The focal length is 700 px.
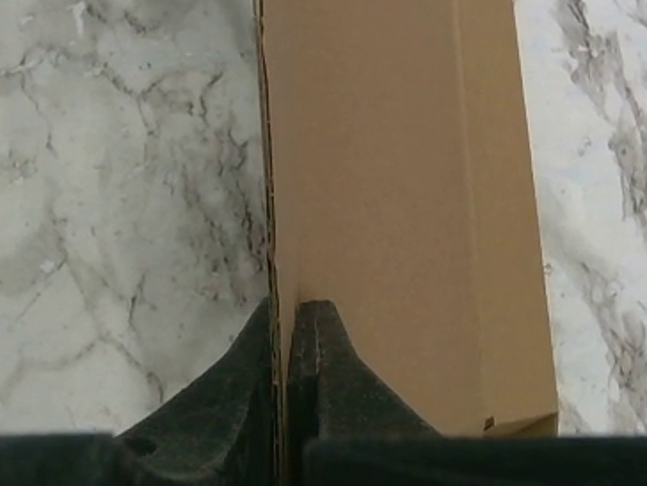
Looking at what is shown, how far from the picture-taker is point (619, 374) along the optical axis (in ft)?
1.30

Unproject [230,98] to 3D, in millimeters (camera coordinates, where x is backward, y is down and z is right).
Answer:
(-368, -76, -49)

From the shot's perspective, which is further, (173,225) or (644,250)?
(644,250)

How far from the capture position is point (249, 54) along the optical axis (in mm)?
374

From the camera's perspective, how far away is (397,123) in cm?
18.7

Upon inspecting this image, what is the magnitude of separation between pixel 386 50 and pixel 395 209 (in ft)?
0.14

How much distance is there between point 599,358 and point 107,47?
318mm

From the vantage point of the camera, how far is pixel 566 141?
41.0cm

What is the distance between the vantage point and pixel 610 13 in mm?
430

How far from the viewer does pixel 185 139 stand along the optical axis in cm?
36.0

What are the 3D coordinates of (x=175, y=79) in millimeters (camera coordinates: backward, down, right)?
(-363, -85, -77)

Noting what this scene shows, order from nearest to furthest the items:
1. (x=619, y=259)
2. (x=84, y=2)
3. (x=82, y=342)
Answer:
(x=82, y=342)
(x=84, y=2)
(x=619, y=259)

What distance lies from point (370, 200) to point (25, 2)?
26.3cm

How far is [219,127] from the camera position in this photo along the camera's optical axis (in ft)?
1.20

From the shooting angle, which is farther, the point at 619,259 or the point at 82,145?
the point at 619,259

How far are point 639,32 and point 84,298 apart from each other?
1.193 ft

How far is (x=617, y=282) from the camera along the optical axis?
0.41 m

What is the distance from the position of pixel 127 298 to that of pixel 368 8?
21.4cm

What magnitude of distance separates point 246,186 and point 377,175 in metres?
0.19

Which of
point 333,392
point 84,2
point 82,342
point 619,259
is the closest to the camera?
point 333,392

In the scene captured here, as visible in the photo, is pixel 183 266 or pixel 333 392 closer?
pixel 333 392

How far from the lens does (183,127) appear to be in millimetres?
361

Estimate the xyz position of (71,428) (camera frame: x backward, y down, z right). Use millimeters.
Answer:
(-330, 87, -118)
